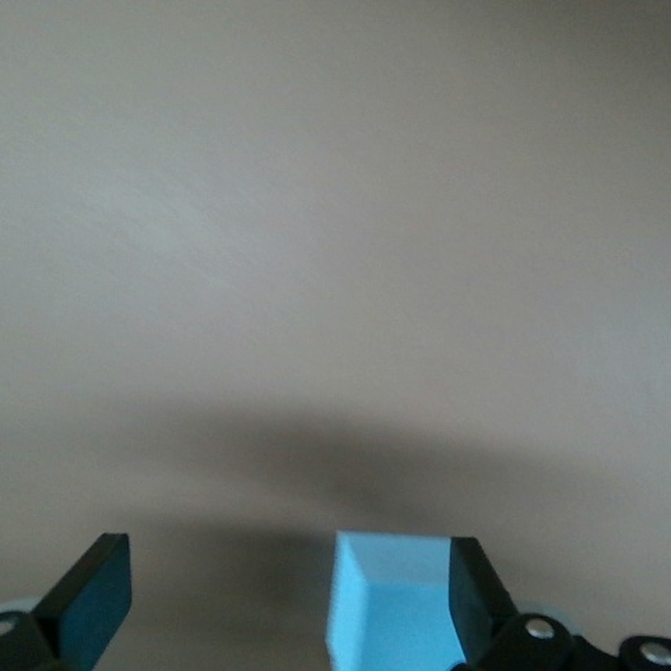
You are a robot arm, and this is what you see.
(1) Looking at this frame, should the TCP go left to align with the blue block?
A) No
B) Yes
Solution: A
(2) what is distance of the blue block to the camera
A) 105 mm
B) 188 mm
Solution: B
